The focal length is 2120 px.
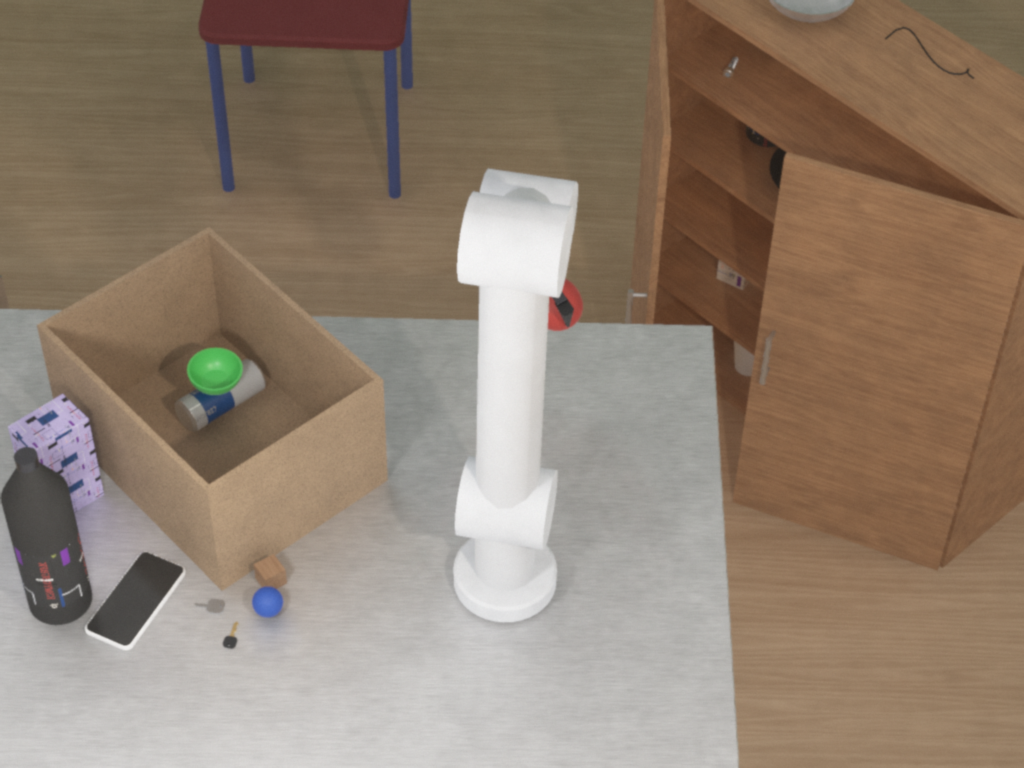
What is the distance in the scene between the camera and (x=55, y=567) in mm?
2814

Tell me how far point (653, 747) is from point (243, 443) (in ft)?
2.54

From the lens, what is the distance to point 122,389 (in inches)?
125.24

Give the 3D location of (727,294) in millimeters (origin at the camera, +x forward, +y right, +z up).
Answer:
(4369, 444, 184)

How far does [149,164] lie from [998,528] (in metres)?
2.08

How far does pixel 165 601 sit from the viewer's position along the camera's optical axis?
293.3 centimetres

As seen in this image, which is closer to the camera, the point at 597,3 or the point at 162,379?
the point at 162,379

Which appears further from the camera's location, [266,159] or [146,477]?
[266,159]

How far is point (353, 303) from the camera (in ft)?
15.12

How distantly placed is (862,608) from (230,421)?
1490mm

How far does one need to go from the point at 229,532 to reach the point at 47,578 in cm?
24.8

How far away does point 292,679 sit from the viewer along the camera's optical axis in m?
2.85

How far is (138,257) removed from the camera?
4.69 m

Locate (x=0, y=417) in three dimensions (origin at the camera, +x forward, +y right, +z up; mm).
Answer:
(3153, -761, -50)

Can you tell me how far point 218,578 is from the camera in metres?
2.93

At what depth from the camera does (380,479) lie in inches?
120.86

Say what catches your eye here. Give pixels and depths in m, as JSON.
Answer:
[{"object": "can", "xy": [214, 406], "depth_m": 3.117}, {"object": "bowl", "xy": [215, 371], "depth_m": 3.139}]

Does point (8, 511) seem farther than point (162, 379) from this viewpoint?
No
